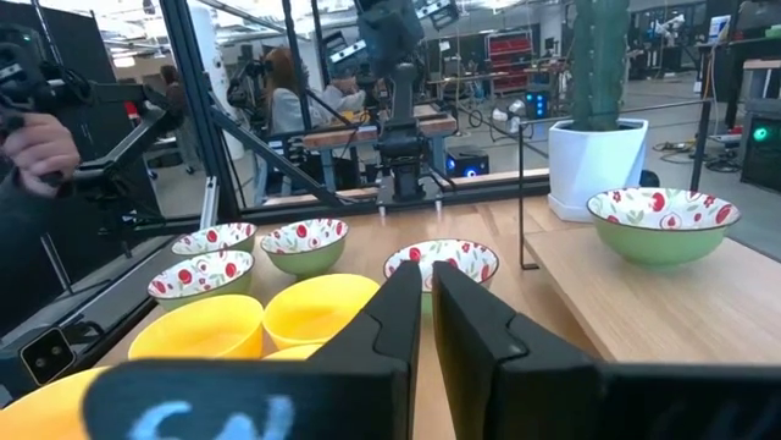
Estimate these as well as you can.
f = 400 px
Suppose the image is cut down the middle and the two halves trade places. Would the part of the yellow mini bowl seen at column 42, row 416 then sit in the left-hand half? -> No.
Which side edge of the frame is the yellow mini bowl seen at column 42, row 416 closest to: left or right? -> Left.
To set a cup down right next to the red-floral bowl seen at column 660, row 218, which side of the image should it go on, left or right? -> Right.
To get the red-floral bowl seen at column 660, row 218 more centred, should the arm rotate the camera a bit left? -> No.
